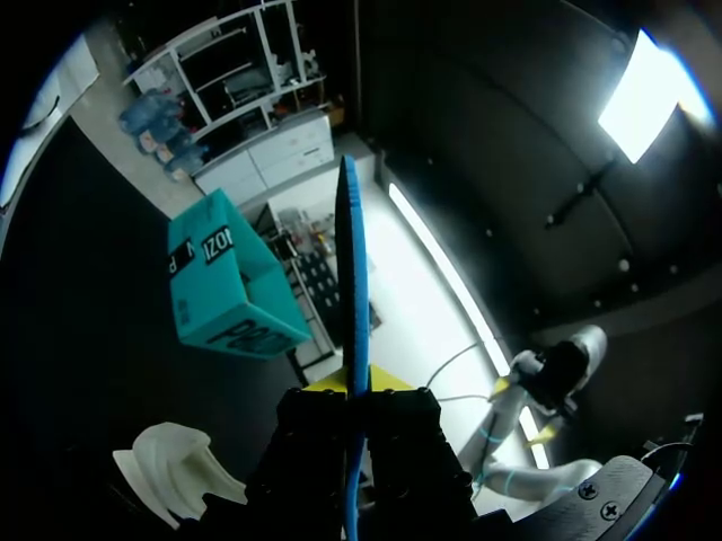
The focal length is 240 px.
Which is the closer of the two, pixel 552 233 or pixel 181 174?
pixel 181 174

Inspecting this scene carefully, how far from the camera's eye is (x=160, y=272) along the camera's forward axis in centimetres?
32.4

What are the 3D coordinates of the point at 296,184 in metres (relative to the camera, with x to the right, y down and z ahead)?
(-0.972, -1.368, 3.249)

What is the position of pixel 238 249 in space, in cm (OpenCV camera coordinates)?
(-35.1, -7.7, 61.3)

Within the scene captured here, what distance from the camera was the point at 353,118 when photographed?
136.55 inches

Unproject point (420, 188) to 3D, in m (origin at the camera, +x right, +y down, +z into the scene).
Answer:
(0.894, -1.350, 3.411)

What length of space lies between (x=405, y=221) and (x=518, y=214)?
183.1 centimetres

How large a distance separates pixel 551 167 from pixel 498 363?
2.436 m

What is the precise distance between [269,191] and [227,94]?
1.654 m

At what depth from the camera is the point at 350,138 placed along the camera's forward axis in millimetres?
3630

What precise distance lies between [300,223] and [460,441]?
3984 mm

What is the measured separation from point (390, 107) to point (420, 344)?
358.7cm

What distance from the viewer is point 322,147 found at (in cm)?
296.7

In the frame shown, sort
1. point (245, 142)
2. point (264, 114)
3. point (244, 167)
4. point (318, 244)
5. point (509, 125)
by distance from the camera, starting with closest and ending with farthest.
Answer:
point (509, 125) < point (264, 114) < point (245, 142) < point (244, 167) < point (318, 244)

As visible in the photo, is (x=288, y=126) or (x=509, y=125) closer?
(x=509, y=125)

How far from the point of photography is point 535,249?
2.305 meters

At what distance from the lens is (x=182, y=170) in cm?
170.4

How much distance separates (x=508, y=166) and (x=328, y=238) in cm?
268.9

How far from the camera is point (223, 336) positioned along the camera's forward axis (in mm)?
372

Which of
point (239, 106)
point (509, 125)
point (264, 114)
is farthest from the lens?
point (264, 114)

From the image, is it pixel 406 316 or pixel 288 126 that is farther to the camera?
pixel 406 316

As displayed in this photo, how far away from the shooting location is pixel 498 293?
2.910 meters

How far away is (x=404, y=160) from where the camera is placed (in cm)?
358.4
